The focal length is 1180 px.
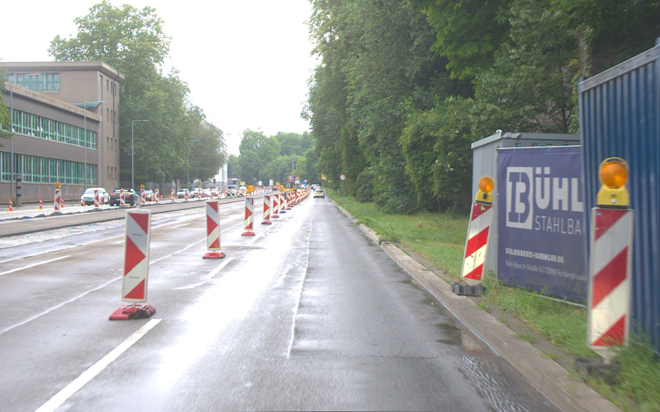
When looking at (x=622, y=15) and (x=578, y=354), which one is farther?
(x=622, y=15)

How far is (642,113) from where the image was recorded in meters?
9.23

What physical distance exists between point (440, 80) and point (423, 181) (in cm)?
502

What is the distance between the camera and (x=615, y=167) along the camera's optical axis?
33.5 feet

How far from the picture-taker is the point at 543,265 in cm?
1434

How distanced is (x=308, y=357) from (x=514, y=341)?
6.24 ft

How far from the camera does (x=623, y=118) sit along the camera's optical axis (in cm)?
968

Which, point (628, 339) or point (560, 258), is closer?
point (628, 339)

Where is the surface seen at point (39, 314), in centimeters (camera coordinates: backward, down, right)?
(-1378, 131, -338)

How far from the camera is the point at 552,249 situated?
14.1 meters

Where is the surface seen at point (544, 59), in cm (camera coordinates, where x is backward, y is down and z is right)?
(-2294, -275, 422)

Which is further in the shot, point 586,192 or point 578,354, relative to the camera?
point 586,192

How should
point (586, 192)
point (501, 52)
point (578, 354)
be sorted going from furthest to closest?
point (501, 52), point (586, 192), point (578, 354)

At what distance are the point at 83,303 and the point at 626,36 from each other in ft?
33.7

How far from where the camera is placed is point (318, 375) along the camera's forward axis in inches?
382

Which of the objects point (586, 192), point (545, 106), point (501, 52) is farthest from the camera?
point (501, 52)

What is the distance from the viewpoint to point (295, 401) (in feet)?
28.0

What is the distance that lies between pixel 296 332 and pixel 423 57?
40751 mm

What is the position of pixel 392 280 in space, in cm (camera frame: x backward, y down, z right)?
(-1905, 127, 105)

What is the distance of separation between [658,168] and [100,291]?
10036mm

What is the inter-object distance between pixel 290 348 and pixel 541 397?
295cm

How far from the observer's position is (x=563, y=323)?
10780mm

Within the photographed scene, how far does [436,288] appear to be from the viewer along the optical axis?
1775 centimetres
